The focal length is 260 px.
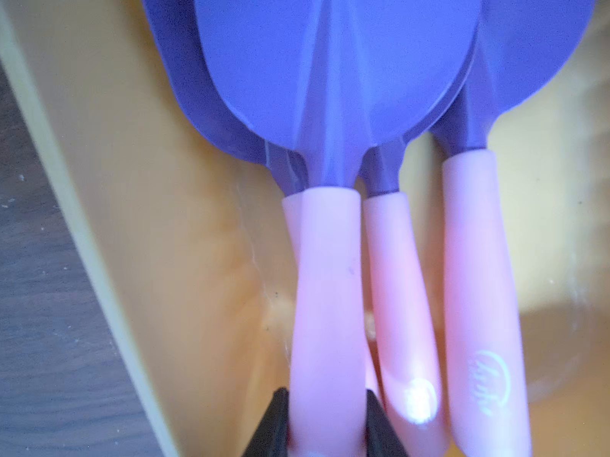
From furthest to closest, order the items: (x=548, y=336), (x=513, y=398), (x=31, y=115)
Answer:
1. (x=548, y=336)
2. (x=513, y=398)
3. (x=31, y=115)

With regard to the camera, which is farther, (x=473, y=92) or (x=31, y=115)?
(x=473, y=92)

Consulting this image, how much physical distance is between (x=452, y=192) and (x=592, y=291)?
0.076 metres

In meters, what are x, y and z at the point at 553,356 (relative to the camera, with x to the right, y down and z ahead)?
(0.113, 0.054, 0.106)

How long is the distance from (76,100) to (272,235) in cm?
7.4

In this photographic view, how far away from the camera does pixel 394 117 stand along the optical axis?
81 millimetres

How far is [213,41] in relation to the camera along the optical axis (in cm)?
7.8

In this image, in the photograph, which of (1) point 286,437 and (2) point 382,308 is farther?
(2) point 382,308

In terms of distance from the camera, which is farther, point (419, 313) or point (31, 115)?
point (419, 313)

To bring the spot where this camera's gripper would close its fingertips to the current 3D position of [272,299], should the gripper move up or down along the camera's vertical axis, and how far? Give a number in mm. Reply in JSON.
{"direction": "up", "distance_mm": 22}

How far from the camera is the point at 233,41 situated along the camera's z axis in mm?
78

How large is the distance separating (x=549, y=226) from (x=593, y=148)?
3.0 cm

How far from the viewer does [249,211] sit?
11.9 cm

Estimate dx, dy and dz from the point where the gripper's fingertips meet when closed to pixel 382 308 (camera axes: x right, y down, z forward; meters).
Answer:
(0.024, -0.025, 0.003)

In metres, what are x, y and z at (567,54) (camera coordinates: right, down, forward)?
(0.085, -0.053, 0.080)

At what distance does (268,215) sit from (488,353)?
98 mm

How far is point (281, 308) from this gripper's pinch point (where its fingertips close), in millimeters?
40

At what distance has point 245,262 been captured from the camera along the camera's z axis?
0.373 feet

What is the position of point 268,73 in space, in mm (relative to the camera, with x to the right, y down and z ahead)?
(-11, -44, 80)

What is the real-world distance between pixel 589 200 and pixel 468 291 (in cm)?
6.4

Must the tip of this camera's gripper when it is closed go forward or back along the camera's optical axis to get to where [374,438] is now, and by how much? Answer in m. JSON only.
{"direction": "back", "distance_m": 0.028}

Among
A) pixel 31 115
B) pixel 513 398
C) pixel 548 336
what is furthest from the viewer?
pixel 548 336

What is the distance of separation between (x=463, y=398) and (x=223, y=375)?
0.280 feet

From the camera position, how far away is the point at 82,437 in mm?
171

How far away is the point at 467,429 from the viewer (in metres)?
0.083

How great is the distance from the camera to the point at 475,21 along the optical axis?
0.074 meters

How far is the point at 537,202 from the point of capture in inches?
3.92
